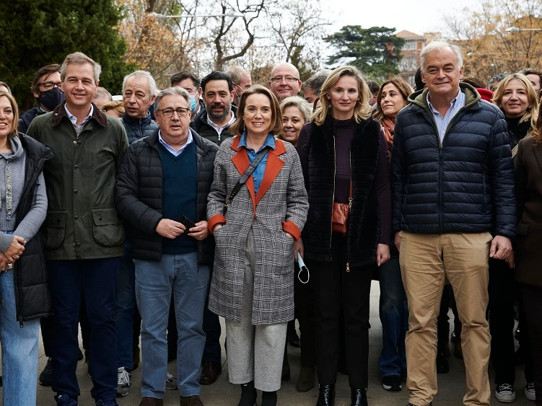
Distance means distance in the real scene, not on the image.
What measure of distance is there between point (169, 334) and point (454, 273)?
2702 millimetres

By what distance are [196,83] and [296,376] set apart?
3.26 m

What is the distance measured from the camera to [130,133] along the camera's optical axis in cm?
569

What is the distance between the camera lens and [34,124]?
4827 millimetres

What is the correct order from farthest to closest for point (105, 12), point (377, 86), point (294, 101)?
point (105, 12) > point (377, 86) > point (294, 101)

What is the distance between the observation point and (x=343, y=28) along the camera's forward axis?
5760 cm

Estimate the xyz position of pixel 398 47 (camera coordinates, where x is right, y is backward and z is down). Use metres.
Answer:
(11.56, -58.25, -14.05)

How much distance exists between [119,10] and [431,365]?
15.0 meters

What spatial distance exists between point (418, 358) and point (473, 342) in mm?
404

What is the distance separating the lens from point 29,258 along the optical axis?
4339 mm

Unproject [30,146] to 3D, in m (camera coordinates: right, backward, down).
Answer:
(-1.67, -4.44, -0.39)

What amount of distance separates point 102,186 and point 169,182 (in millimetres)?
482

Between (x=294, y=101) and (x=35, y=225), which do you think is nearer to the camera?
(x=35, y=225)

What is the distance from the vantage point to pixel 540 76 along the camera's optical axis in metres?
6.66

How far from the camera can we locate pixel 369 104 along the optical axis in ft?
15.8

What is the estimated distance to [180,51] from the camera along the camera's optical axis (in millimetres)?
25404

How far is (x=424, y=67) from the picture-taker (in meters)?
4.67

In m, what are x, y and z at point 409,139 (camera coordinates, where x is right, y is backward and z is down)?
(1.00, -4.64, -0.46)

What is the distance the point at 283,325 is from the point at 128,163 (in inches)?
65.0

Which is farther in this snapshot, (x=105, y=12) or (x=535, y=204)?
(x=105, y=12)

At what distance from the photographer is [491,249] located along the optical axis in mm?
4488

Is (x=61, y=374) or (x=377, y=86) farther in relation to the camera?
(x=377, y=86)

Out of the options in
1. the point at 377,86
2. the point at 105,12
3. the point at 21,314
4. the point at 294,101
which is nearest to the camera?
the point at 21,314
